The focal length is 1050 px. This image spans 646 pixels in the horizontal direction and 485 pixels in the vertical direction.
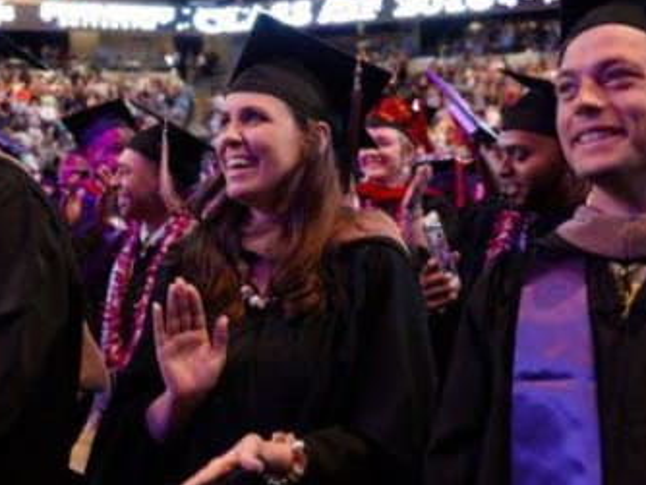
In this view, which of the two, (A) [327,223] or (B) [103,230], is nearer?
(A) [327,223]

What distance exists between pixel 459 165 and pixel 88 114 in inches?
89.4

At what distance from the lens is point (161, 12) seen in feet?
104

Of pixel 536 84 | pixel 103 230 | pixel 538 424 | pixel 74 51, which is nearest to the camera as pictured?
pixel 538 424

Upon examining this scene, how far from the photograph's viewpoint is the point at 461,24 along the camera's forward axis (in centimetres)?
3091

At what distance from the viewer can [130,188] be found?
494 cm

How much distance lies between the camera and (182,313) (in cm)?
221

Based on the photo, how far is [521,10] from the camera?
95.1ft

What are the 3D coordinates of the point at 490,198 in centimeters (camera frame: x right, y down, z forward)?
(86, -23, 558)

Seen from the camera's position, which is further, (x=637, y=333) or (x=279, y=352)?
(x=279, y=352)

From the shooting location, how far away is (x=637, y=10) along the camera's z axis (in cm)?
188

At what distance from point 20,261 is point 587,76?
1245mm

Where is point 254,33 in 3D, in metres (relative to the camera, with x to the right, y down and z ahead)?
(-0.17, -0.51, 2.55)

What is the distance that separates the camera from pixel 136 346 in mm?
2562

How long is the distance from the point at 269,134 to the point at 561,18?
73cm

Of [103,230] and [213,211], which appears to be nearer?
[213,211]

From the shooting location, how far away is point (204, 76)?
32.2 meters

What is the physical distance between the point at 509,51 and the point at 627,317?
27.6m

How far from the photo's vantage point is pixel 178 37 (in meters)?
34.0

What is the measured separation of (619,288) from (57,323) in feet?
3.98

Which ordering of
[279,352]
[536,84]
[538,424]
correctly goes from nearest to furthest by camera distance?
[538,424] → [279,352] → [536,84]

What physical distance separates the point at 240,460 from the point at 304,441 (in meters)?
0.22

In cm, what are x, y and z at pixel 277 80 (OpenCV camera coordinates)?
(-11, -39, 248)
